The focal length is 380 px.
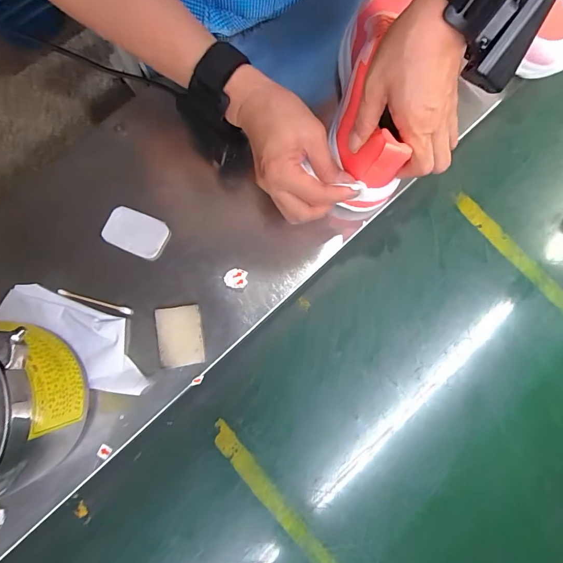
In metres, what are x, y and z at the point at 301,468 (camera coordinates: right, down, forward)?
(0.019, 0.177, 0.363)

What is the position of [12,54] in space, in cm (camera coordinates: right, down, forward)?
(-87.2, -73.5, 123.2)

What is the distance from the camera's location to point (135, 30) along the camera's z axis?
0.296m

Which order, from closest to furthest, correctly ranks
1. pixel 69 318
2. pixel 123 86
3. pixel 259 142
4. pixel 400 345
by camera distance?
pixel 259 142, pixel 69 318, pixel 400 345, pixel 123 86

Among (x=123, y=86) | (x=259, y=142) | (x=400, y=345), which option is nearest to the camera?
(x=259, y=142)

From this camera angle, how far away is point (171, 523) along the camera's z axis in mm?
360

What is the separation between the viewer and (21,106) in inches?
47.27

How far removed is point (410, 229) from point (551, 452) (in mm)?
260

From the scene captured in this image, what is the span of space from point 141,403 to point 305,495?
0.572 feet

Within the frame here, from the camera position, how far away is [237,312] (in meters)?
0.363

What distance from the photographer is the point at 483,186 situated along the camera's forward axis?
42.4 centimetres

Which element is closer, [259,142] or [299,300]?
[259,142]

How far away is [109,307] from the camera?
0.358 metres

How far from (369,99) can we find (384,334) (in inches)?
8.67

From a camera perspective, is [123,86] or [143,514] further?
[123,86]

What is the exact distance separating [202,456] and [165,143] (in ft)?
1.094

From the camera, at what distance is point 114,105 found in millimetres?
1199

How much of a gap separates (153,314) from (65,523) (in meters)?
0.202

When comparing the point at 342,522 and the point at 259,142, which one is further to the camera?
the point at 342,522

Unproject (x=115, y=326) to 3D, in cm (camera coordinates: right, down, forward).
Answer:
(-15.2, 4.1, 35.0)

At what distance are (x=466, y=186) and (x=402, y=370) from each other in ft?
0.709

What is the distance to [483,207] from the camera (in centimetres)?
42.0

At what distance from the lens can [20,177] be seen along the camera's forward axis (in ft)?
3.809
